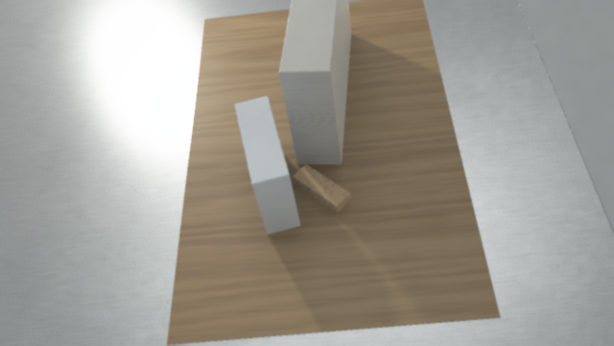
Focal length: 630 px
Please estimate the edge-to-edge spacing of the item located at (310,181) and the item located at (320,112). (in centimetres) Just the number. 0.7
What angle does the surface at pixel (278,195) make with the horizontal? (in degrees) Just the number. 90
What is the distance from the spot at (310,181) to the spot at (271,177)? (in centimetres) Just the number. 8.6
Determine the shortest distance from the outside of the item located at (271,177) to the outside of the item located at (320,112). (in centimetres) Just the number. 1.3
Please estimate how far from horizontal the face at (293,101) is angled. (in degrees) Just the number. 90
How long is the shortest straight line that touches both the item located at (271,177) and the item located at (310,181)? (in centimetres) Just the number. 0.4
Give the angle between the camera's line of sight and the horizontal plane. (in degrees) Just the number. 50
